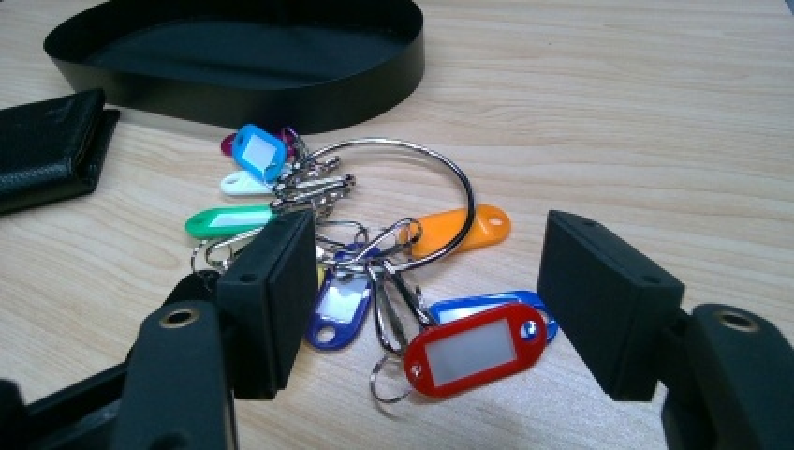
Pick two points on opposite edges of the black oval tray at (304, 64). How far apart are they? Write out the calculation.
Actual size ≈ 25.0 cm
Edge pixels: (57, 66), (424, 66)
Size in the image = 424 - 57 = 367 px
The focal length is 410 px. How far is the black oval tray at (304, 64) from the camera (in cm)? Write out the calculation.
Distance from the camera = focal length × actual size / size in the image = 410 × 25.0 / 367 = 27.9 cm
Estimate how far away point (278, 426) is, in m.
0.127
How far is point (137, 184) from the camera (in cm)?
21.9
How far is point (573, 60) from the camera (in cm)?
27.4
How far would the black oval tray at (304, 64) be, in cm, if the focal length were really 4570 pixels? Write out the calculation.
Distance from the camera = focal length × actual size / size in the image = 4570 × 25.0 / 367 = 311.3 cm
